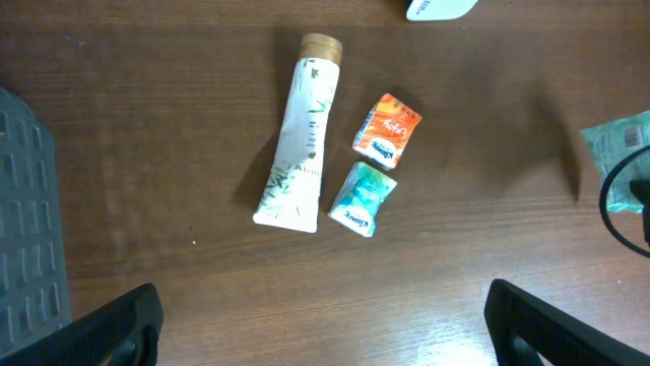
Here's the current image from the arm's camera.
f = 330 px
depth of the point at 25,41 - 33.3 centimeters
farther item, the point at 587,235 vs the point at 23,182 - the point at 587,235
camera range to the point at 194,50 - 36.8 centimeters
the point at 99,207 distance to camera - 33.9 centimeters
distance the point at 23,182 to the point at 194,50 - 20.6 centimeters
